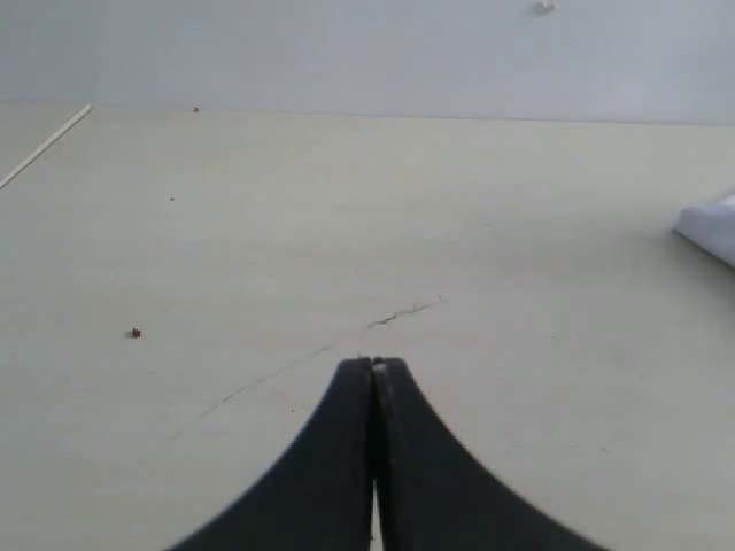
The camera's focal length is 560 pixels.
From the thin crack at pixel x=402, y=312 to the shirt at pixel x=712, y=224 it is 26 cm.
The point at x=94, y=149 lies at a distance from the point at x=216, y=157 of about 13 cm.
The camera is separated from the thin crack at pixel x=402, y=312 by 39 cm.
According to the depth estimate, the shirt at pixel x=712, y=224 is 45 cm from the camera.
